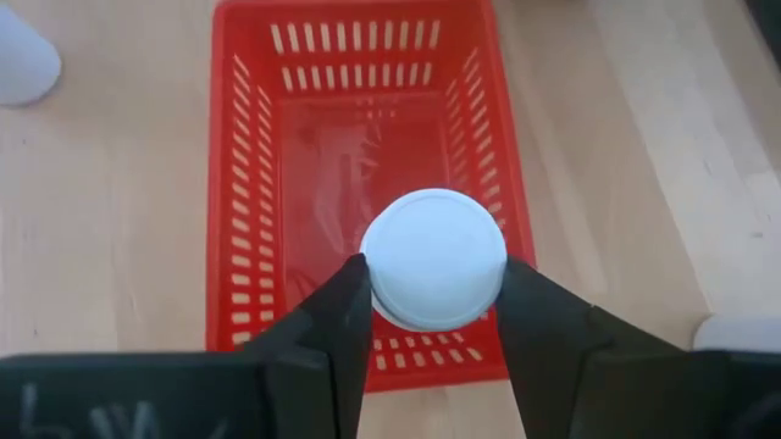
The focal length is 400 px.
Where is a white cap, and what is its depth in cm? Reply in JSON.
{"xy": [388, 294], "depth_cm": 9.6}
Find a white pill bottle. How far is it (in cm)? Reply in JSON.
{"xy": [432, 259], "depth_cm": 9.6}
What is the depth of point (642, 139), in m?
0.217
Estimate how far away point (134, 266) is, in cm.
18.5
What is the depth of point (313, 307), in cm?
7.6
